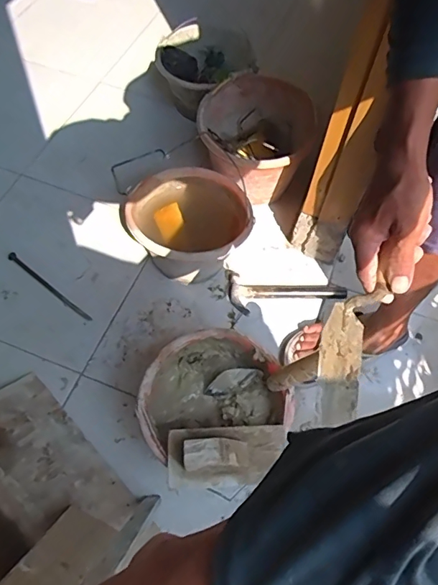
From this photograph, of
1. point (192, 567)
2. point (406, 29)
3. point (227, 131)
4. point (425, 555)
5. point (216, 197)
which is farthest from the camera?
point (227, 131)

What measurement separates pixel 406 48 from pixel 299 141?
69.4cm

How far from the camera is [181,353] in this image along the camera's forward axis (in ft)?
2.628

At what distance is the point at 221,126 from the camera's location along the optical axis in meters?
1.108

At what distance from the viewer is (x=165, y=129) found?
132.1 centimetres

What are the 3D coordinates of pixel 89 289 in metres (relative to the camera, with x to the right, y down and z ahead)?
(-0.286, -0.006, 1.016)

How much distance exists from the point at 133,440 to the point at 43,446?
6.24 inches

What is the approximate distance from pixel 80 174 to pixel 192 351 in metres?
0.676

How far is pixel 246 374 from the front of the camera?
0.791 m

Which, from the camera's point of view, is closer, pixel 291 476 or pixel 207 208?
pixel 291 476

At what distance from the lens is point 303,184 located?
110.4 centimetres

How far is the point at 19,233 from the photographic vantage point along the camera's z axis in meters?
1.105

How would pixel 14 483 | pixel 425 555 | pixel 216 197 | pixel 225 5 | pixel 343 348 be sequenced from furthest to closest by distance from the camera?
1. pixel 225 5
2. pixel 216 197
3. pixel 14 483
4. pixel 343 348
5. pixel 425 555

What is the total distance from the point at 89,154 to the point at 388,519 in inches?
48.81

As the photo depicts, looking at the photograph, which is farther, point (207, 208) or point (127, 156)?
point (127, 156)

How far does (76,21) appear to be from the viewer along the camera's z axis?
1.422 meters

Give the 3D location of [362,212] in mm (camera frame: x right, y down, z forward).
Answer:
(141, -79, 452)

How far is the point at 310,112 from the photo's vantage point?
1.084 metres

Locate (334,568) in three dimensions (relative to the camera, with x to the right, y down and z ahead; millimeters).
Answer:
(48, 113, 189)

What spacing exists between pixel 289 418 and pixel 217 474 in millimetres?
141

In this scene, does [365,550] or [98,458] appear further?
[98,458]

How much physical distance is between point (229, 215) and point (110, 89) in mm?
681

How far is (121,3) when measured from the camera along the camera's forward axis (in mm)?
1471
